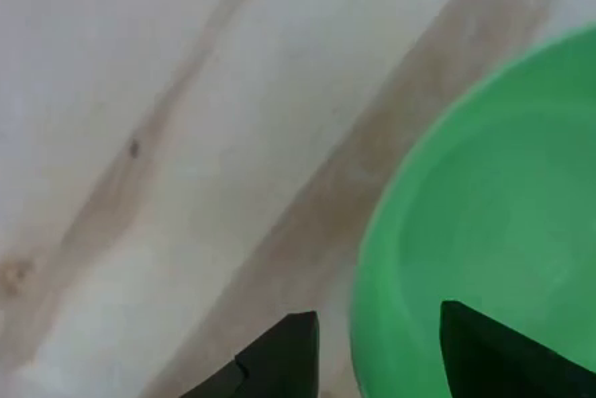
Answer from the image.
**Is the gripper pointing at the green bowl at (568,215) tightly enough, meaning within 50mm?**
No.

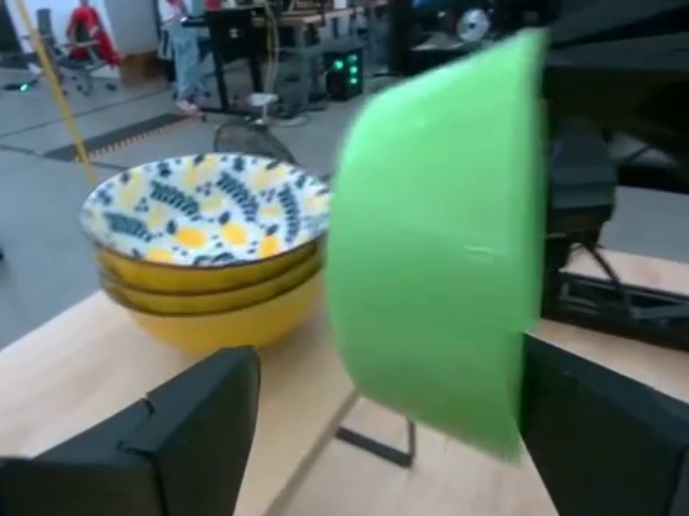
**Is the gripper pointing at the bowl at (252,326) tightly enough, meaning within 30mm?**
No.

